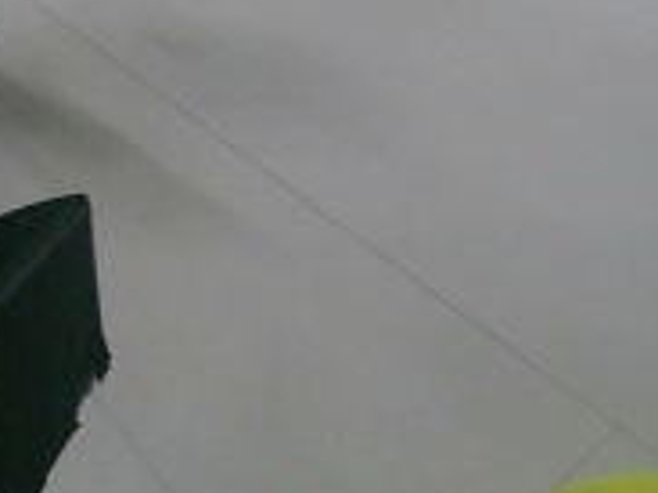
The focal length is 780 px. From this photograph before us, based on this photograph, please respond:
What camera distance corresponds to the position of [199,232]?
259mm

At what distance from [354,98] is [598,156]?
97mm

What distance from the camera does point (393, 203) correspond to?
0.867 feet

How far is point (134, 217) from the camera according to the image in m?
0.265

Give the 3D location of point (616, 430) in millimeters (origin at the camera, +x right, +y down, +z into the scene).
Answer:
(72, 46, 197)

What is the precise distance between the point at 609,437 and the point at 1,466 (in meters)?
0.160

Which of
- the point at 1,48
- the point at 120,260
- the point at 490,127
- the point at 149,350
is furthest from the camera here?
the point at 1,48

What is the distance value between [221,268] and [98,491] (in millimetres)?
78

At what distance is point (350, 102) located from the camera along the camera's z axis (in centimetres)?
31.1

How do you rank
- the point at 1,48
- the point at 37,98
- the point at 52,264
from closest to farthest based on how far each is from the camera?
1. the point at 52,264
2. the point at 37,98
3. the point at 1,48

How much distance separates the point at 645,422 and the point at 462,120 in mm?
140

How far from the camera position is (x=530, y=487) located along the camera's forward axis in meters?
0.187

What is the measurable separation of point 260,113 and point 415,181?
74 mm

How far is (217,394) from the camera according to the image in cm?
21.2

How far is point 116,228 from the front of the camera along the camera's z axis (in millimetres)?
262

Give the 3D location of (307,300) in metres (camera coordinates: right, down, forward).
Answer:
(-0.006, 0.016, 0.234)

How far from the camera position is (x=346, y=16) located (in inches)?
14.37

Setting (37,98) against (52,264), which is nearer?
(52,264)

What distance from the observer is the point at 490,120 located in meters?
0.298

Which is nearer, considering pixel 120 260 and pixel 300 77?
pixel 120 260

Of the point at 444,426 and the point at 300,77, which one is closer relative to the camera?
the point at 444,426

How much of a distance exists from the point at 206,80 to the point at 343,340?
152mm

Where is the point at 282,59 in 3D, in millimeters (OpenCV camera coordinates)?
(-20, -82, 338)
